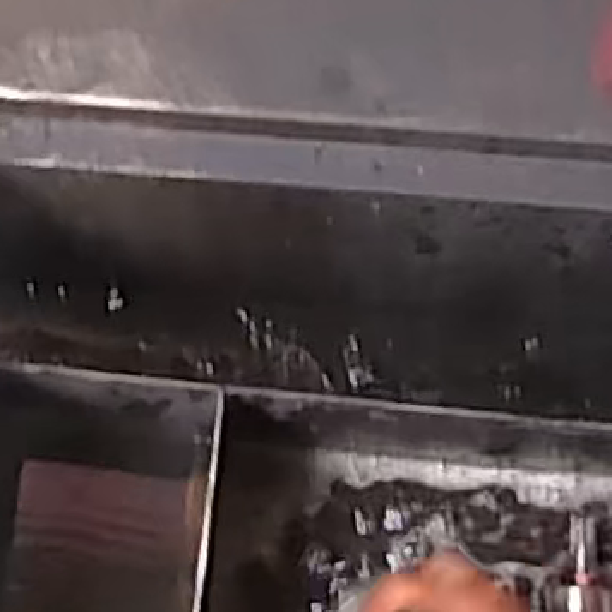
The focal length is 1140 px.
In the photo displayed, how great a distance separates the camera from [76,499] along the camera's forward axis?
2.528 feet

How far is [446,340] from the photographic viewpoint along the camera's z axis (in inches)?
33.01

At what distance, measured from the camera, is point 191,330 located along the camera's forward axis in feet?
2.705

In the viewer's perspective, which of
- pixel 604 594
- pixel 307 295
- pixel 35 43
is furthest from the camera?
pixel 307 295

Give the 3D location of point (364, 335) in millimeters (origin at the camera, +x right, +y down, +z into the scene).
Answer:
(41, 21, 827)

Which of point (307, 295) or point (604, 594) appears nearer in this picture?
point (604, 594)

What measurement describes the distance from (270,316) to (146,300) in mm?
92

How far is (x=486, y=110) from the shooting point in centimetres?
66.4

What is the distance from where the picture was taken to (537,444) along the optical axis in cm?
79.4

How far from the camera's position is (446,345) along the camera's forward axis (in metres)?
0.837

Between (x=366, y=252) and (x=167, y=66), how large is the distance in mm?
193

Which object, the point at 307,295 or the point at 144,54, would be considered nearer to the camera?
the point at 144,54

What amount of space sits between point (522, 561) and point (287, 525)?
15.6cm

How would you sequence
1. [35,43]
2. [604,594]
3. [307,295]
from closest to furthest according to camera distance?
[35,43]
[604,594]
[307,295]

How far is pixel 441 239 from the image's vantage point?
0.719m

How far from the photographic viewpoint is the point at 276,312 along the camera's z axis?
0.832 m

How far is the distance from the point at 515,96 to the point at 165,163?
0.670 feet

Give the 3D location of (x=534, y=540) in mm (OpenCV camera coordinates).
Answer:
(149, 155, 764)

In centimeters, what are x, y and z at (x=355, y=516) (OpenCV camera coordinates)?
(3.3, 14.1, 76.5)

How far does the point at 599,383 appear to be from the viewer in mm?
833

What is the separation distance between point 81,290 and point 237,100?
0.230m

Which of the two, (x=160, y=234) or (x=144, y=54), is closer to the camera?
(x=144, y=54)

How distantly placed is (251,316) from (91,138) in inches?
8.26
